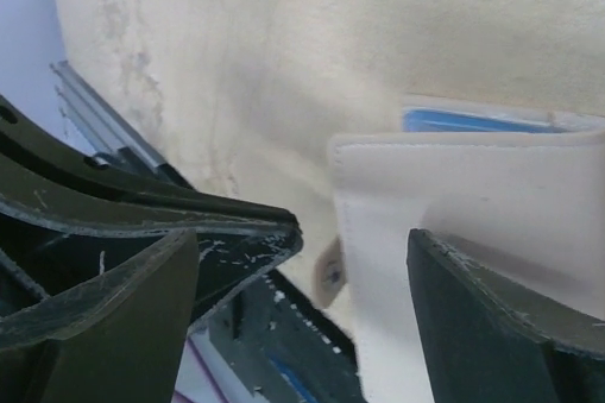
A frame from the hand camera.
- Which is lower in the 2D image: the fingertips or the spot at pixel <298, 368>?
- the spot at pixel <298, 368>
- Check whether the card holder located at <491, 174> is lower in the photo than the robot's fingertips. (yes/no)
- no
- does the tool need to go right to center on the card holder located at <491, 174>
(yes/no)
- yes
